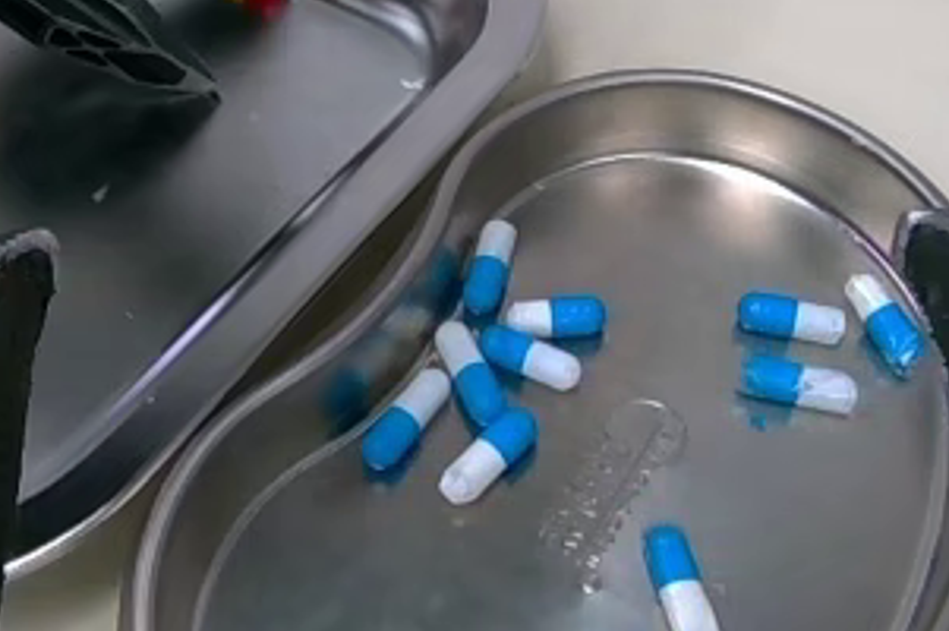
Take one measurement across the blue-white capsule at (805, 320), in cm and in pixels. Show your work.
Real span ≈ 1.9 cm
Edge pixels: (738, 308), (844, 327)
Span in the image = √((844 - 738)² + (327 - 308)²) = 108 px
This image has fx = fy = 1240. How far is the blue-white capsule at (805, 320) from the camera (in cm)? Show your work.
Depth = focal length · real span / span in the image = 1240 · 1.9 / 108 = 21.8 cm
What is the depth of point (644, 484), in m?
0.218
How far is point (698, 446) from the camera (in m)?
0.223
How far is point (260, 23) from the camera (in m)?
0.314
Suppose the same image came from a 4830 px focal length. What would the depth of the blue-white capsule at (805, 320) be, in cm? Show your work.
Depth = focal length · real span / span in the image = 4830 · 1.9 / 108 = 85.0 cm
